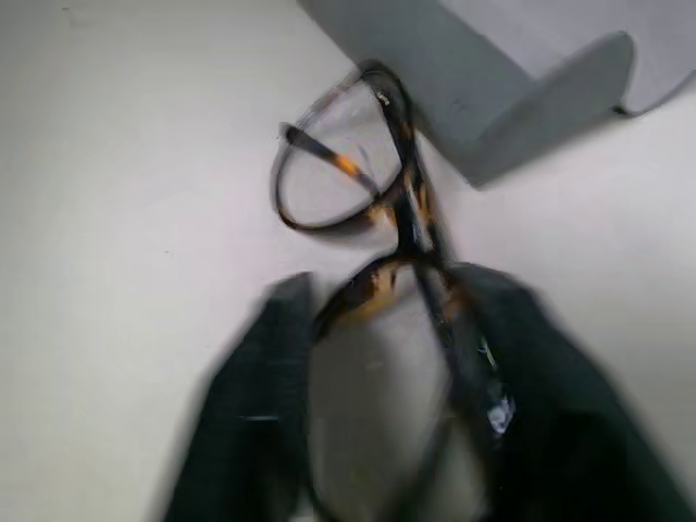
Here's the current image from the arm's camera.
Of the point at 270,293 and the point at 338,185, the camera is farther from the point at 338,185.
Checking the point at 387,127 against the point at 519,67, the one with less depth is the point at 519,67.
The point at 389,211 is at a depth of twelve centimetres.
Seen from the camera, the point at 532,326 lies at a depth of seven centimetres.
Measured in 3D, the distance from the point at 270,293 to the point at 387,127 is seven centimetres.
